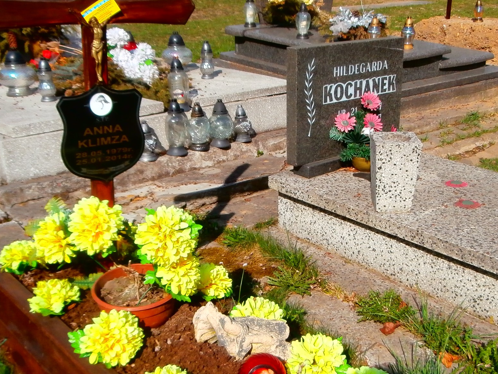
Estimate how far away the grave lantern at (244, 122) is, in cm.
410.4
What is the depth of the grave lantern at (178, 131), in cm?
350.0
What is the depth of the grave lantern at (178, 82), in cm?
414.3
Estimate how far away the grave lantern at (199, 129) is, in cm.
390.9
